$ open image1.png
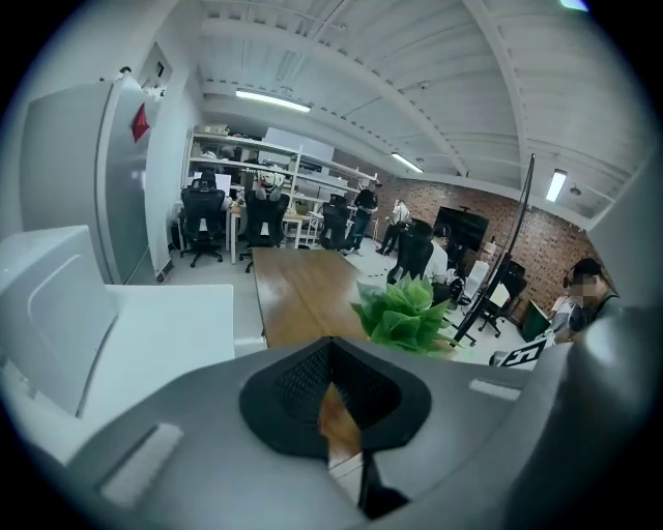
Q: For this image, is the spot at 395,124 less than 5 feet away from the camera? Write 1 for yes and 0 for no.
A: 0
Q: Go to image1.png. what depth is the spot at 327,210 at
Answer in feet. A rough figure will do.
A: The depth of the spot at 327,210 is 8 feet.
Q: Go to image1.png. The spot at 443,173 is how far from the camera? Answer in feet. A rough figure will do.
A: Seen from the camera, the spot at 443,173 lies at a depth of 13 feet.
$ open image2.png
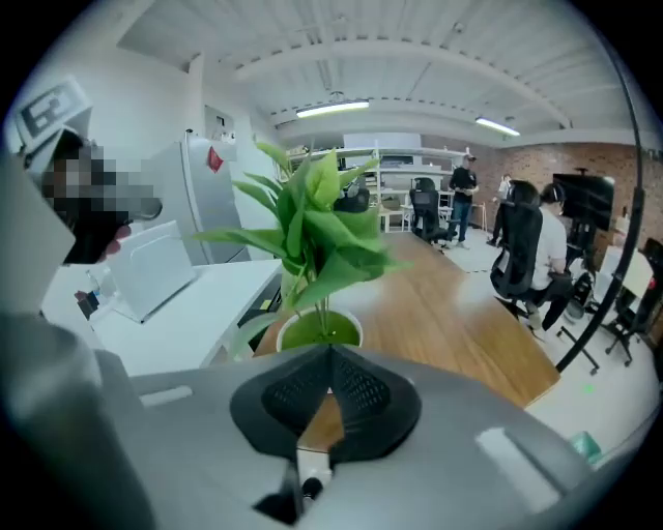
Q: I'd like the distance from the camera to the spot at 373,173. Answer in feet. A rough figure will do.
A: In this image, the depth of the spot at 373,173 is roughly 9 feet.
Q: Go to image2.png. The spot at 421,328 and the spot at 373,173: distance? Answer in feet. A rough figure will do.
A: The direct distance between the spot at 421,328 and the spot at 373,173 works out to 11 feet.
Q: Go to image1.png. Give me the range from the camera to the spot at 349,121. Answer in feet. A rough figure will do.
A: The estimated depth of the spot at 349,121 from the camera is 9 feet.
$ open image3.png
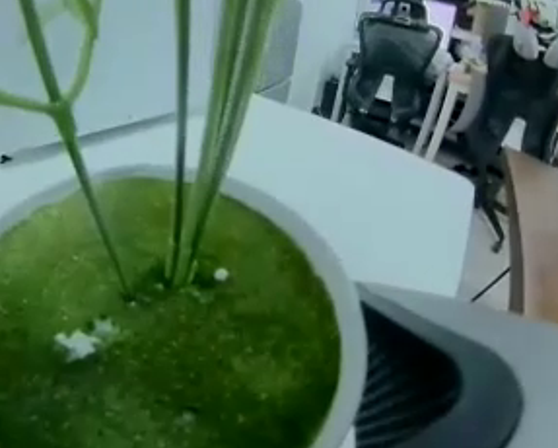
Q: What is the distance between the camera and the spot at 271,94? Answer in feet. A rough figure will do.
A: From the lens, the spot at 271,94 is about 3 feet away.
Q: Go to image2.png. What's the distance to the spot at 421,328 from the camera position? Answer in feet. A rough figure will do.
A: The camera sees the spot at 421,328 at a depth of 1 foot.
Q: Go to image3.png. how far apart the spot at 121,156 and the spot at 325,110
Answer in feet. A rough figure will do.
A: The direct distance between the spot at 121,156 and the spot at 325,110 works out to 9 feet.
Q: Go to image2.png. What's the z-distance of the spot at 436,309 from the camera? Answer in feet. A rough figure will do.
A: The spot at 436,309 has a depth from the camera of 1 foot.
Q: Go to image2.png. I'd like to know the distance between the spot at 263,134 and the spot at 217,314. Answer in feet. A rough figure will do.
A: Between the spot at 263,134 and the spot at 217,314, the distance is 10 feet.
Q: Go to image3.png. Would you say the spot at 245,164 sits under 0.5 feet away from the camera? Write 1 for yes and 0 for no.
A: 0
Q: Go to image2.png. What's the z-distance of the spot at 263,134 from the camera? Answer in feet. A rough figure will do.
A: The spot at 263,134 lies at roughly 7 feet from the camera.
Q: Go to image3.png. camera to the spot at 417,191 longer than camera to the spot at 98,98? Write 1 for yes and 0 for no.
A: 1
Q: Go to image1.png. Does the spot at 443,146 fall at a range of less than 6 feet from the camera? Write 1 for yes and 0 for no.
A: 0
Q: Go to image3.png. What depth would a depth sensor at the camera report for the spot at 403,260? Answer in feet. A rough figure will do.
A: From where the picture was taken, the spot at 403,260 is about 1 foot away.
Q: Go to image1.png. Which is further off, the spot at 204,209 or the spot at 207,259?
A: When the spot at 204,209 and the spot at 207,259 are compared by camera distance, the farther is the spot at 207,259.
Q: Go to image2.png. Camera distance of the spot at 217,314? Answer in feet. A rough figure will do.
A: The spot at 217,314 appears at a camera distance of 1 foot.
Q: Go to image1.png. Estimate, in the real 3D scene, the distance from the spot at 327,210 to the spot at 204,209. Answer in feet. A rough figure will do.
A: The distance separating the spot at 327,210 and the spot at 204,209 is roughly 5 feet.
